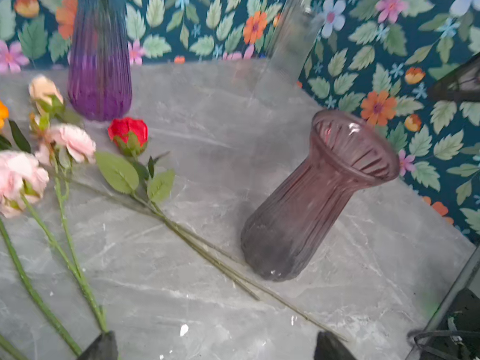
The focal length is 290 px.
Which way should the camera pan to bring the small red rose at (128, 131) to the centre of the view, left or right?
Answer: Left.
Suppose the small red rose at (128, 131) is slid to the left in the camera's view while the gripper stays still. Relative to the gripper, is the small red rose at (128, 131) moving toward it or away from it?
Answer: Away from it.
